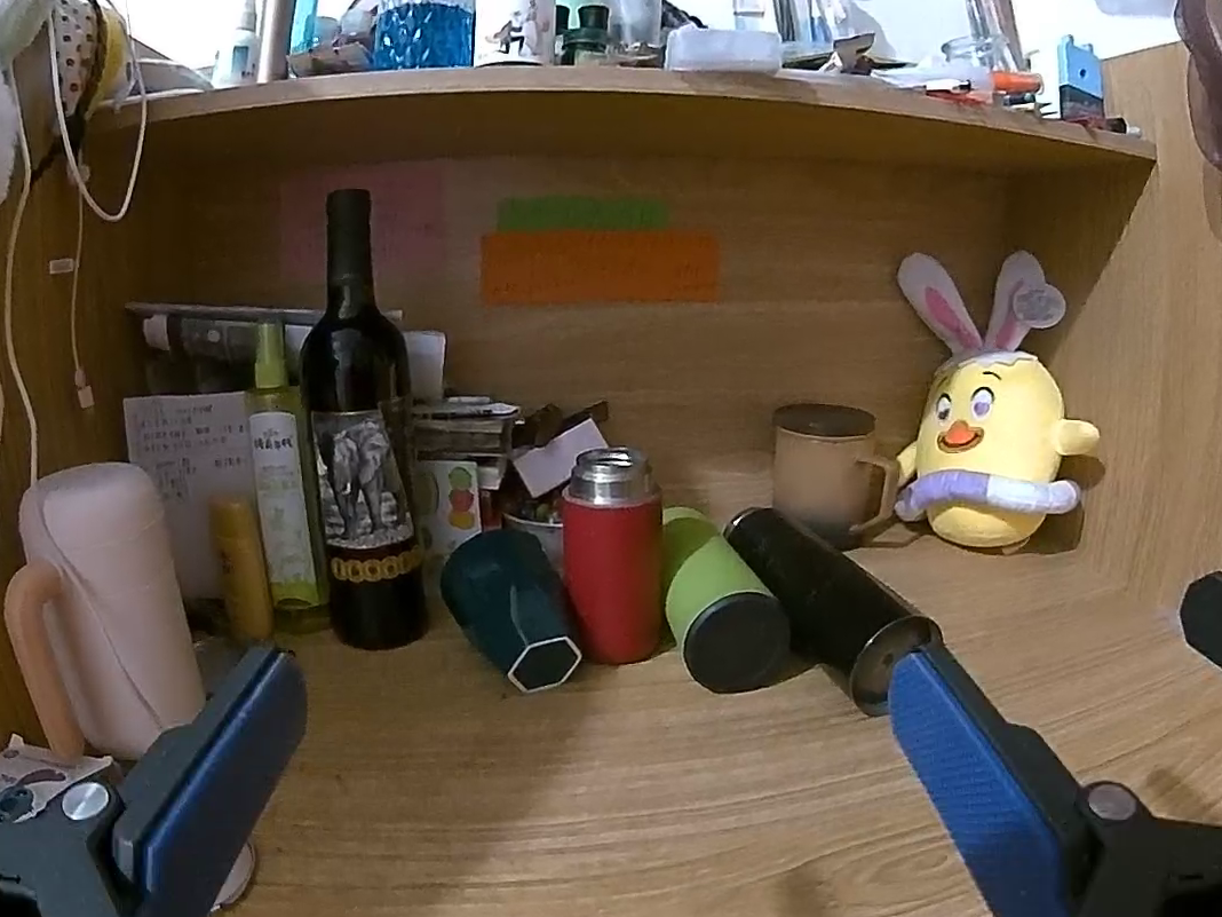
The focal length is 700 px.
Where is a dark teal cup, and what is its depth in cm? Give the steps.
Position in the image: (512, 611)
Opposite edges: (471, 537), (559, 685)
Size in pixels = √((559 - 471)² + (685 - 537)²) = 172 px
Physical size ≈ 10.6 cm
Depth = focal length · physical size / size in pixels = 700 · 10.6 / 172 = 43.1 cm
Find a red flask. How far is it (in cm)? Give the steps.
Position in the image: (612, 566)
Opposite edges: (563, 558), (662, 553)
Size in pixels = √((662 - 563)² + (558 - 553)²) = 99 px
Physical size ≈ 6.0 cm
Depth = focal length · physical size / size in pixels = 700 · 6.0 / 99 = 42.4 cm
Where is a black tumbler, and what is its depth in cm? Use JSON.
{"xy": [830, 611], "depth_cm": 38.3}
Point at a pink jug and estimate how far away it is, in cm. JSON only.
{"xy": [103, 594], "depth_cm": 26.9}
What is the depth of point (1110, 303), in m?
0.482
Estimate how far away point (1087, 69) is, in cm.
42.6
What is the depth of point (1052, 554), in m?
0.546
